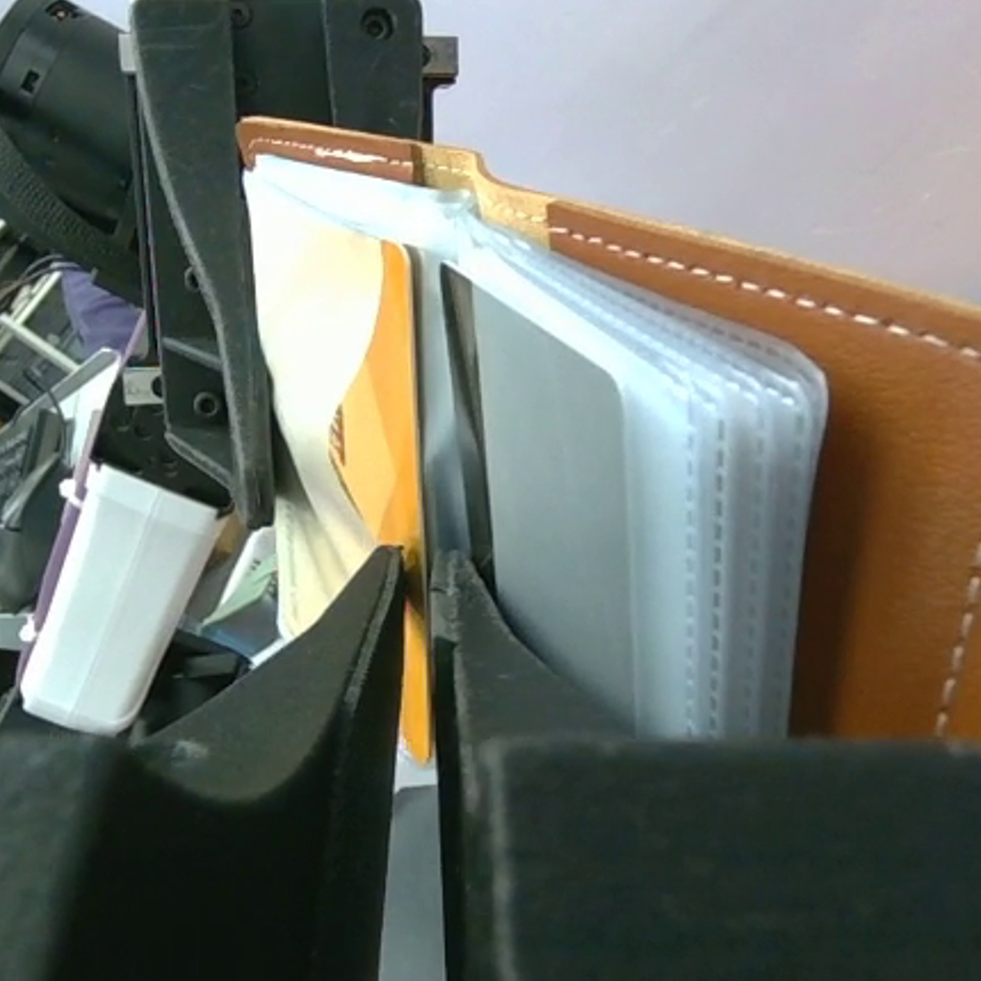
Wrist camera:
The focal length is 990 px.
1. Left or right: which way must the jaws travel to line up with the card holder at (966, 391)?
Right.
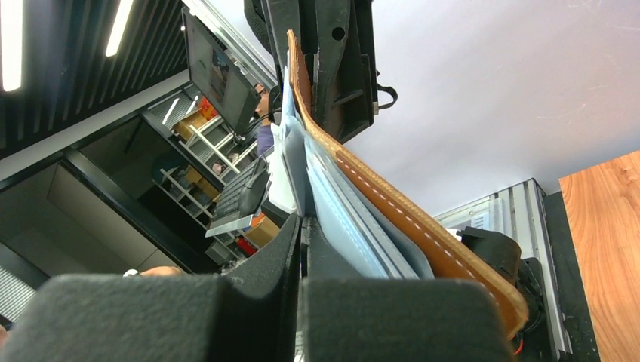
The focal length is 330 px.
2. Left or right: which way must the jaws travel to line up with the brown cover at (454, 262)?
Right.
